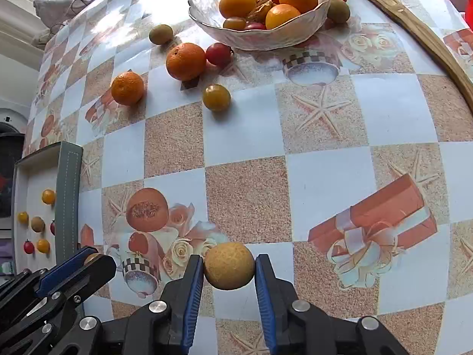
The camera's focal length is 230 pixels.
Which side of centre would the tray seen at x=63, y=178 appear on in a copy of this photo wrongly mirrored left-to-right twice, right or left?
left

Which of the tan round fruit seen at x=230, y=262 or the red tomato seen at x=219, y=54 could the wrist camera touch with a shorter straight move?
the tan round fruit

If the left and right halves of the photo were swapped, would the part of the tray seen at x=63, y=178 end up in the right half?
yes

